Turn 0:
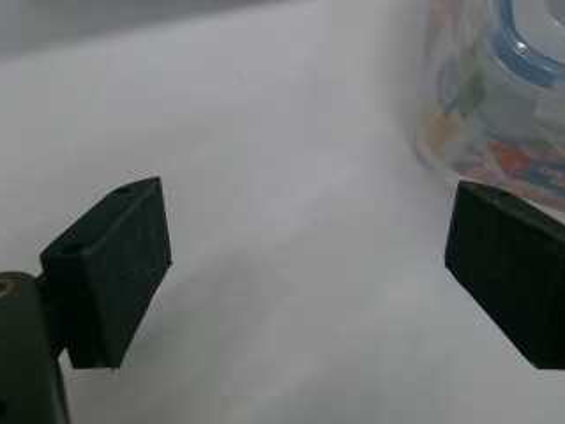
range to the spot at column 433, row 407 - 12.9 centimetres.
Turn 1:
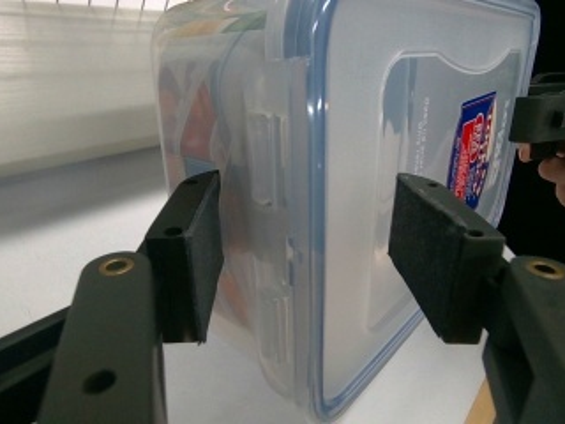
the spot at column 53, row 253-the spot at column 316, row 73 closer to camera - The spot at column 316, row 73.
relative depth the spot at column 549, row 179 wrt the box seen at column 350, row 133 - 17.0 centimetres.
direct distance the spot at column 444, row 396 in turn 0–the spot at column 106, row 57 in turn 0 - 19.5 centimetres.
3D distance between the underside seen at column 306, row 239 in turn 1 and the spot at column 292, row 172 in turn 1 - 1.8 centimetres.
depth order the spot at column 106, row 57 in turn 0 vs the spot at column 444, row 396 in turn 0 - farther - The spot at column 106, row 57 in turn 0.
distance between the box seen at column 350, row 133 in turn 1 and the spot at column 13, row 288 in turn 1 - 19.0 centimetres.
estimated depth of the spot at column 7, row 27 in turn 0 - 16.8 centimetres.
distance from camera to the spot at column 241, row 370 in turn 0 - 12.1 centimetres.
